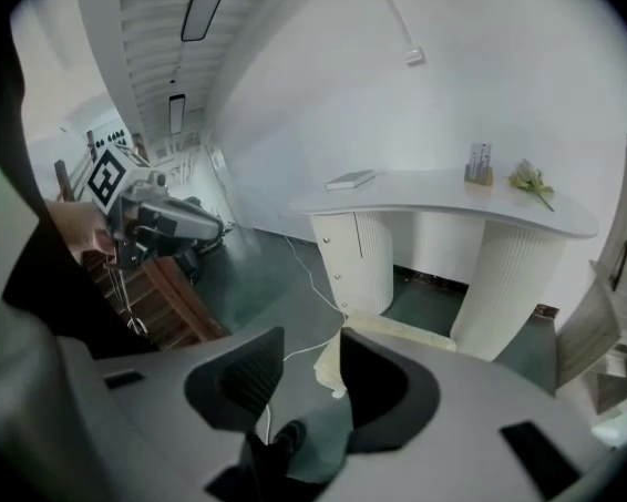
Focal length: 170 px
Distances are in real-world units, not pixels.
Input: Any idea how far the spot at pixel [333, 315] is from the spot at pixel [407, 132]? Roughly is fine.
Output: ~47 inches
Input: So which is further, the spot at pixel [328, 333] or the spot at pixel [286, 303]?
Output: the spot at pixel [286, 303]
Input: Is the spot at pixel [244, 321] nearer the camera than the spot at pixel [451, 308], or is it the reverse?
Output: the spot at pixel [451, 308]
